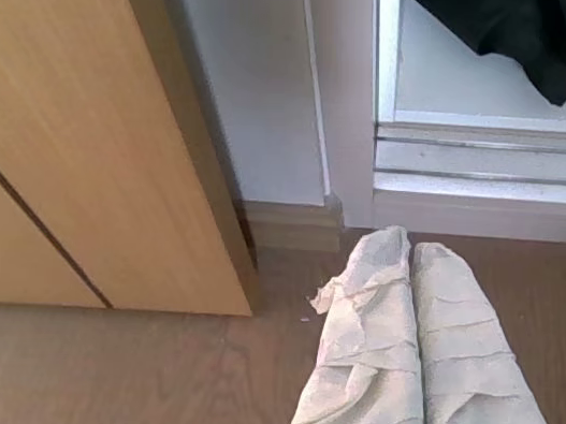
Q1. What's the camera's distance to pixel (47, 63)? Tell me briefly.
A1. 416 mm or so.

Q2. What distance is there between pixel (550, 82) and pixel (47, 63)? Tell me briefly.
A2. Just about 510 mm.

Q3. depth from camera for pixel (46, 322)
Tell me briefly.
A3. Maybe 762 mm.

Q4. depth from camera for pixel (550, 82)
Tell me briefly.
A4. It's 716 mm away.

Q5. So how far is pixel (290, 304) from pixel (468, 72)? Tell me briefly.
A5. 332 mm or so.

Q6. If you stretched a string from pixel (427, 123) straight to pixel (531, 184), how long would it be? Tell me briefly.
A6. Around 130 mm, point to point.

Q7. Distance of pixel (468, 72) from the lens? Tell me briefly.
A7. Close to 796 mm.

